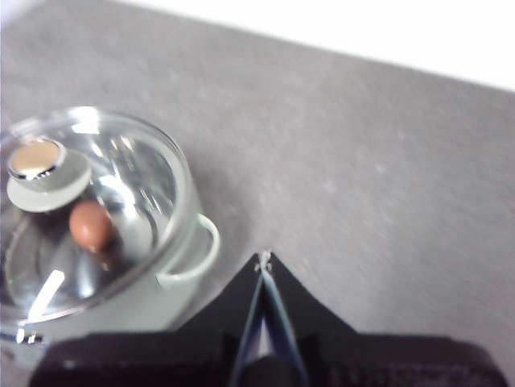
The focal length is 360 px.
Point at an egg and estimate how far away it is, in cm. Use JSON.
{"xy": [92, 229], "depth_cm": 38.3}
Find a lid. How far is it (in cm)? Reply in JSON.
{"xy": [127, 168], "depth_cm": 43.1}
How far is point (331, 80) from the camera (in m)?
0.674
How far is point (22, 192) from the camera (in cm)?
29.8
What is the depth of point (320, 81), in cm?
67.1
